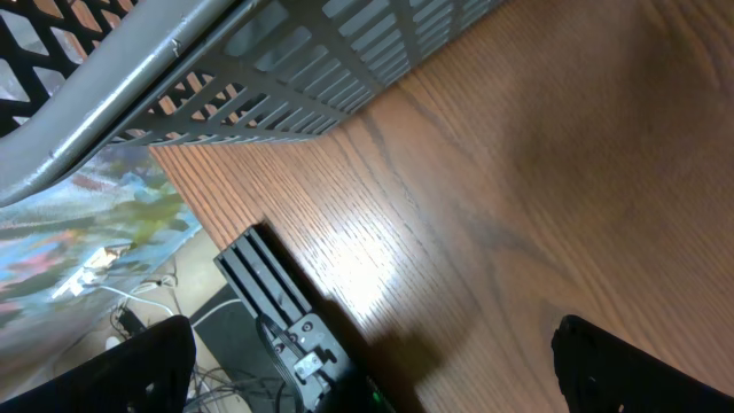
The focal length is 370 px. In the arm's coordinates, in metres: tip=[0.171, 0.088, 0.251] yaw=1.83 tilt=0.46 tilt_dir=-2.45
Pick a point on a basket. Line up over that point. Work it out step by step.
Basket: at (287, 79)
Where the gripper would land: (423, 233)
Offset right in the picture ≈ -0.055 m
Offset up in the picture ≈ 0.090 m
Picture right, in the arm's axes = (cos(yaw), sin(yaw)) = (cos(1.83), sin(1.83)) = (-0.256, 0.967)
Picture up, in the arm's axes = (-sin(yaw), cos(yaw)) = (-0.967, -0.256)
Move = offset right * picture right + offset up * picture up = -0.055 * (-0.256, 0.967) + 0.090 * (-0.967, -0.256) = (-0.073, -0.076) m
New position = tip + move = (0.171, 0.088) + (-0.073, -0.076) = (0.098, 0.012) m
Length of the move = sqrt((-0.073)^2 + (-0.076)^2) = 0.105 m
Lined up to begin with (within 0.02 m)? 0.105 >= 0.02, so no
